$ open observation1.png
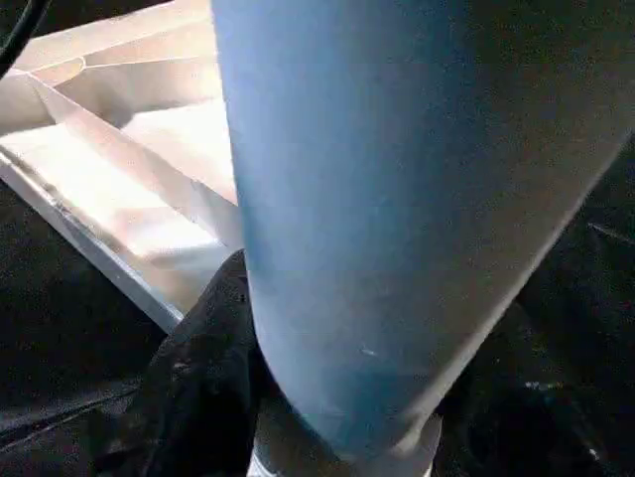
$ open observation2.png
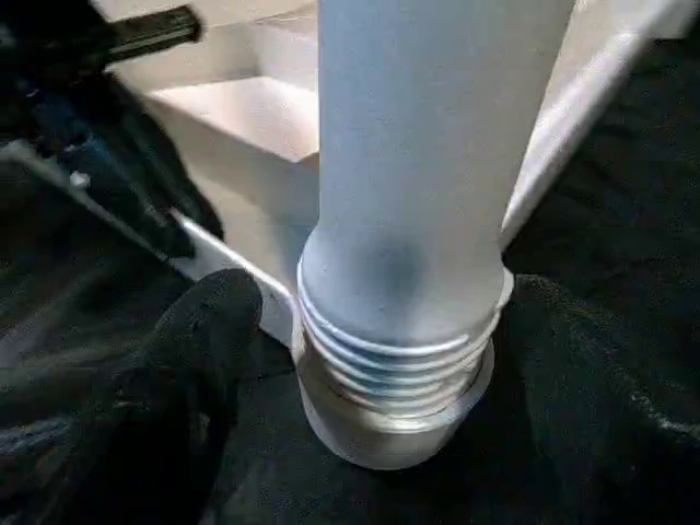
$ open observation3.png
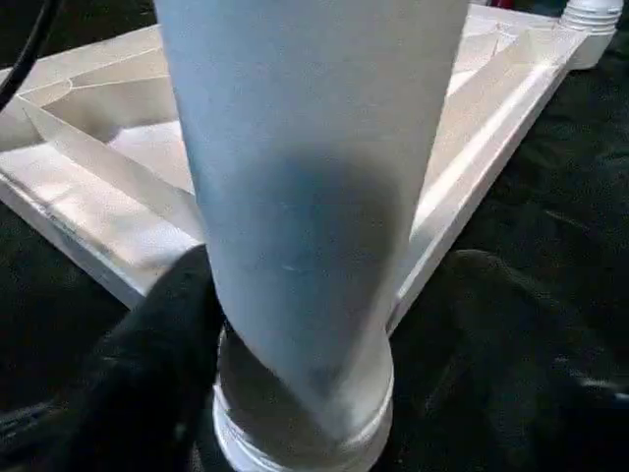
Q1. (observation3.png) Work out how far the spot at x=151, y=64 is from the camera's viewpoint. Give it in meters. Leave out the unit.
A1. 0.301

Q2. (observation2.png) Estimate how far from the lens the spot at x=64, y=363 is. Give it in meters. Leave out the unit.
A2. 0.158

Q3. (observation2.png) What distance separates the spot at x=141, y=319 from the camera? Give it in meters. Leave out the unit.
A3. 0.173

